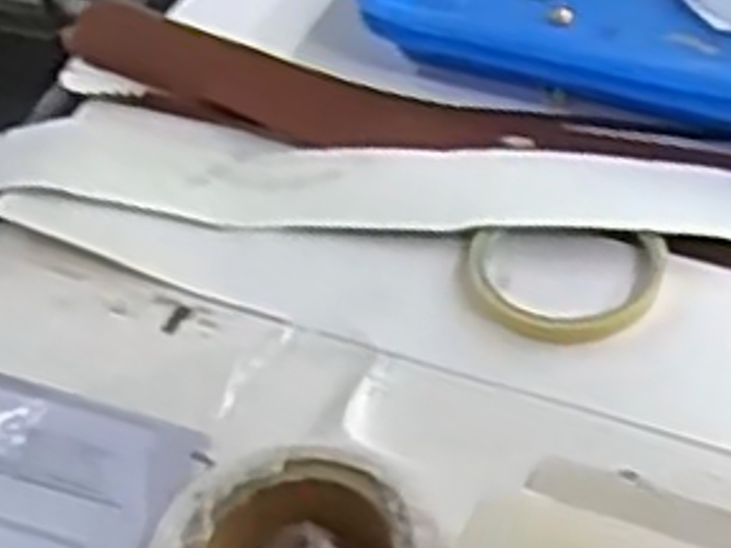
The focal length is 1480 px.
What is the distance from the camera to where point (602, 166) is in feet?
2.252

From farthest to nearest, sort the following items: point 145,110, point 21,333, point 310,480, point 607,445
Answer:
point 145,110 → point 21,333 → point 607,445 → point 310,480

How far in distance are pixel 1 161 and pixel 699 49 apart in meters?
0.352

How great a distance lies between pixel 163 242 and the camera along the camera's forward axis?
0.687 metres

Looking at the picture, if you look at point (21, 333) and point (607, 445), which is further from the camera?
point (21, 333)

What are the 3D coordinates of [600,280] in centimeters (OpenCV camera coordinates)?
(10.5, 0.3, 65.3)

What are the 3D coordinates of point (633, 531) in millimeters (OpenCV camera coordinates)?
(88, 85, 484)

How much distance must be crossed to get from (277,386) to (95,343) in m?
0.091

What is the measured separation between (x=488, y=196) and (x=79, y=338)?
0.195 m

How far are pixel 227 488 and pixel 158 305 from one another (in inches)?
5.81

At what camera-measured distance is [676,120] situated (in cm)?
71.6

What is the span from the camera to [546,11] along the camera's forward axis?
770 millimetres

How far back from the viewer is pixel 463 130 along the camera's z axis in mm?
729

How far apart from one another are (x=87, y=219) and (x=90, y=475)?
0.459ft

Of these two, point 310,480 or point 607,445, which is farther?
point 607,445

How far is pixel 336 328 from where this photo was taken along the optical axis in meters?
0.652

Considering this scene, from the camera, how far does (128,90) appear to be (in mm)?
748

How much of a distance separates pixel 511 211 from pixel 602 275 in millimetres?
55

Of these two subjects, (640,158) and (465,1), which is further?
(465,1)

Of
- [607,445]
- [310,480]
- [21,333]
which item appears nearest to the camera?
[310,480]

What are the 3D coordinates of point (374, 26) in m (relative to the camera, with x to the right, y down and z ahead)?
(0.005, -0.127, 0.759)

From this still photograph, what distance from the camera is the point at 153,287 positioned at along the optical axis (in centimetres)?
67.2

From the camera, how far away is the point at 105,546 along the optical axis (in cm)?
57.8
